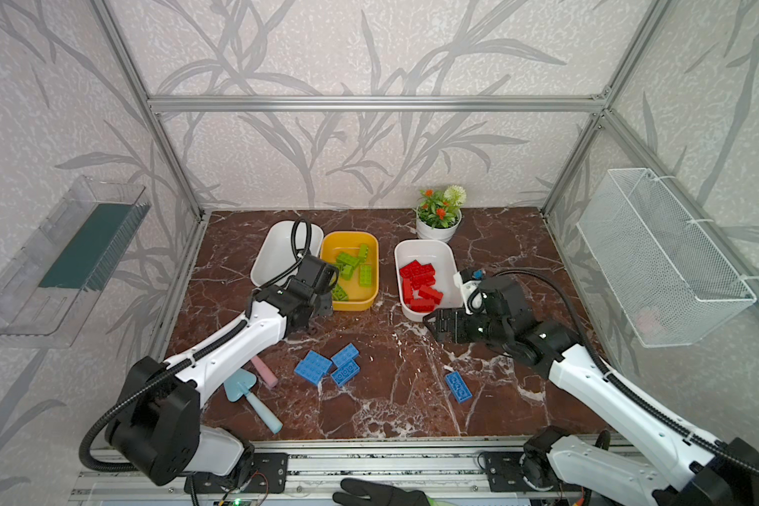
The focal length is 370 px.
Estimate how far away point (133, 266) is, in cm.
93.7
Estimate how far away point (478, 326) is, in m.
0.677
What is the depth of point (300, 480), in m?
0.745
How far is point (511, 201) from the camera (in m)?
1.266
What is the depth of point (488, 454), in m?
0.768
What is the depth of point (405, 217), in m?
1.219
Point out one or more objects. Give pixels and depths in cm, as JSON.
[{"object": "blue lego brick", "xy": [459, 389], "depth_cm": 84.3}, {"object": "blue lego brick studs down", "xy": [346, 371], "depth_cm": 87.0}, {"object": "green lego brick", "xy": [366, 279], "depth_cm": 103.3}, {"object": "potted artificial flower plant", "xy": [438, 215], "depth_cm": 101.7}]
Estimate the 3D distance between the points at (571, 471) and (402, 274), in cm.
56.7
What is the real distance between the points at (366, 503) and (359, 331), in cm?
36.8
